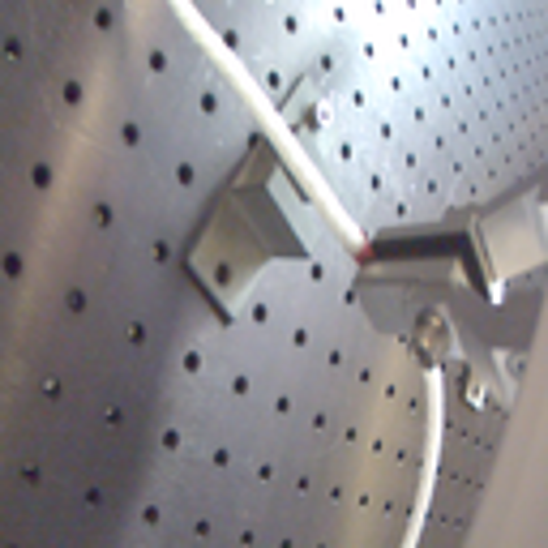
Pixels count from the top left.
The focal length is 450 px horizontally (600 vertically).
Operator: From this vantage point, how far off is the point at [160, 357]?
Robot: 6.5 inches
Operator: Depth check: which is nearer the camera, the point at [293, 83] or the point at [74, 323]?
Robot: the point at [74, 323]
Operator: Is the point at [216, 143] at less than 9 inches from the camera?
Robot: yes
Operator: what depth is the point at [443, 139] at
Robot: 10.9 inches
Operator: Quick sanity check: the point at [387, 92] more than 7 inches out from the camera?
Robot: yes
